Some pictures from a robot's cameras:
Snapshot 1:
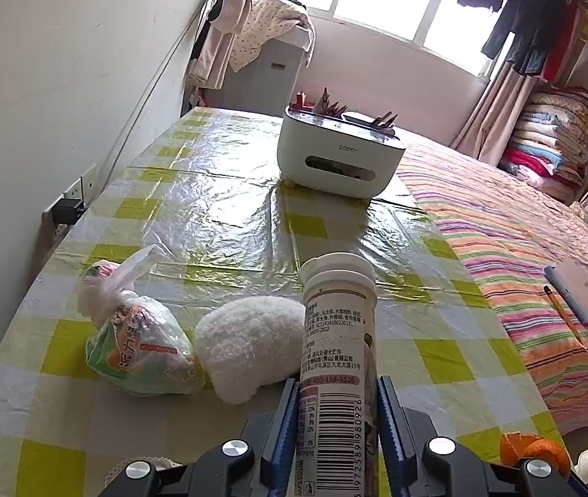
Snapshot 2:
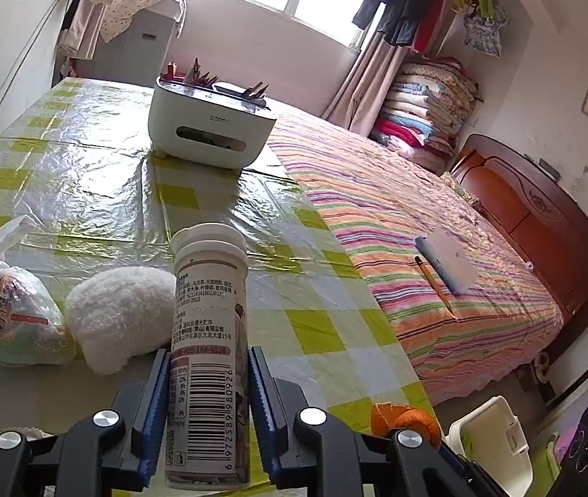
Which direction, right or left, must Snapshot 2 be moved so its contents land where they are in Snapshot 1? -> Right
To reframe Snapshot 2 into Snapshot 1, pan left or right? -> Left
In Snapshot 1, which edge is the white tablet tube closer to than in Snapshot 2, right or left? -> Right
